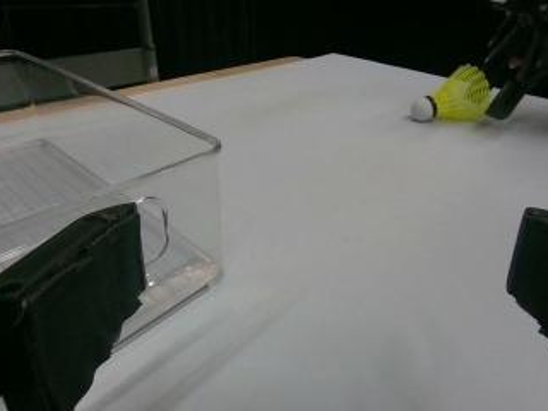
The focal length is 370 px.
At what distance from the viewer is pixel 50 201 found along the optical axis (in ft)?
0.86

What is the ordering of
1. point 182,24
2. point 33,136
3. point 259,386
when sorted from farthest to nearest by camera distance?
point 182,24 > point 33,136 > point 259,386

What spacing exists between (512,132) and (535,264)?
411 mm

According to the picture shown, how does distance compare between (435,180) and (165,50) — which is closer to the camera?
(435,180)

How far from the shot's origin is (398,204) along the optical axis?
0.27m

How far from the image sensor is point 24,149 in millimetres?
326

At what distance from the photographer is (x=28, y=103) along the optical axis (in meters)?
0.33

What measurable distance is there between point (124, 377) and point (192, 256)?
5.7 cm

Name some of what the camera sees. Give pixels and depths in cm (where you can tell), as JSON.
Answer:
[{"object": "yellow plastic shuttlecock", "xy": [458, 95], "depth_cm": 40.8}, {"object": "clear plastic bin", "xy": [57, 172]}]

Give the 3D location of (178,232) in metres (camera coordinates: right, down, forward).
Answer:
(-0.041, 0.012, 0.163)

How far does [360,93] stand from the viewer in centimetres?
50.4

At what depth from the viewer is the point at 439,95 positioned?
414 mm

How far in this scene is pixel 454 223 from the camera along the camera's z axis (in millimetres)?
255

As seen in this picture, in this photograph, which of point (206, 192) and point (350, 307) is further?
point (350, 307)

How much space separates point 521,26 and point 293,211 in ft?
1.13

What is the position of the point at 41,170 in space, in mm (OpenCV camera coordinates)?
(-183, -28, 299)

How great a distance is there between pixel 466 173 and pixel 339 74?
12.63 inches

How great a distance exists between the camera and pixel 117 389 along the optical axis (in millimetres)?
149
